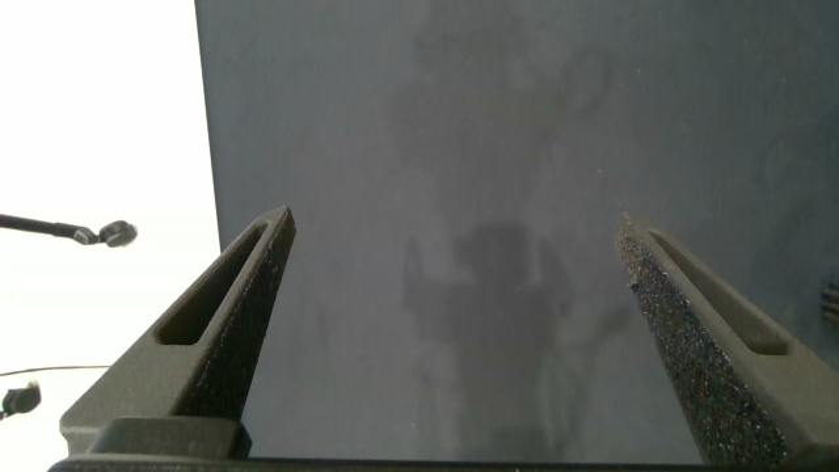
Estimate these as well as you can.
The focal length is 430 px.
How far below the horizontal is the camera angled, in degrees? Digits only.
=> 80
